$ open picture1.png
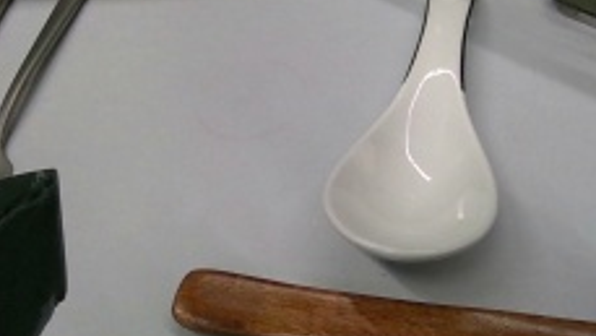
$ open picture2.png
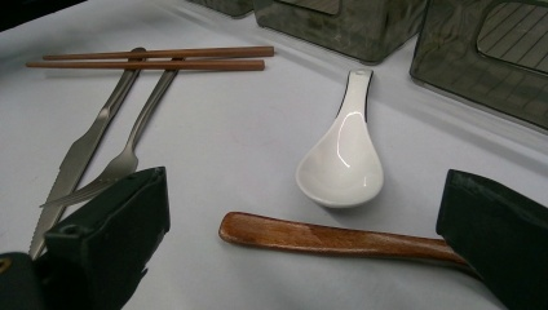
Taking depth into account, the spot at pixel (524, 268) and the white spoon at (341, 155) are 9.7 cm apart.
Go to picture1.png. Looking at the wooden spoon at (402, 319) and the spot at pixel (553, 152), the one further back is the spot at pixel (553, 152).
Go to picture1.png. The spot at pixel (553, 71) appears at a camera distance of 18.4 cm.
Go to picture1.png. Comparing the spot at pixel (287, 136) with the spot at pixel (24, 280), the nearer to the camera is the spot at pixel (24, 280).
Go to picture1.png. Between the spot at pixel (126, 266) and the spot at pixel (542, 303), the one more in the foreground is the spot at pixel (542, 303).
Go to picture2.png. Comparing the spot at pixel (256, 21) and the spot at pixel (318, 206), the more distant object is the spot at pixel (256, 21).
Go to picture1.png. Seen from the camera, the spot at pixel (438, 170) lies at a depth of 15.2 cm.
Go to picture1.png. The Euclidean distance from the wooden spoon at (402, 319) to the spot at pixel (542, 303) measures 3.4 cm.
